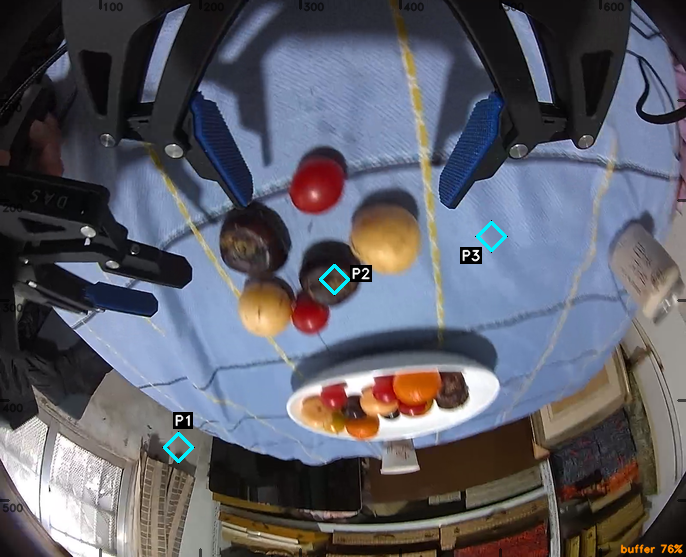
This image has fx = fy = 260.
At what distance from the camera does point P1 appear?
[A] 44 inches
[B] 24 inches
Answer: A
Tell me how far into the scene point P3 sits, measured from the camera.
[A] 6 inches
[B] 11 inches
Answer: A
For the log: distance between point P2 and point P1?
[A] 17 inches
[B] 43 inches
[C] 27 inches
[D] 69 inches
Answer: D
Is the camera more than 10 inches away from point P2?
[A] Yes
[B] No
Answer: B
